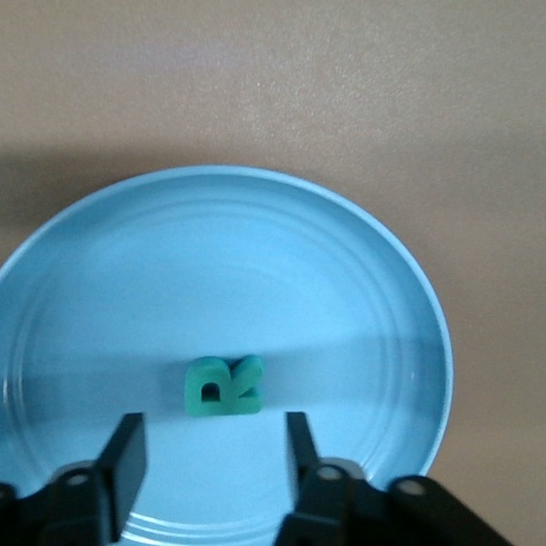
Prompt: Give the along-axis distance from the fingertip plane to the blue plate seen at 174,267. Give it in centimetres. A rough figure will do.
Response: About 2 centimetres along the axis.

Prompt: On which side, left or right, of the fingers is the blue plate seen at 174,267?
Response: Left!

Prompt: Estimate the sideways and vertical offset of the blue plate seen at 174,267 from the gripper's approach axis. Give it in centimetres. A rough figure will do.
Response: Move 2 centimetres to the left and 6 centimetres up.

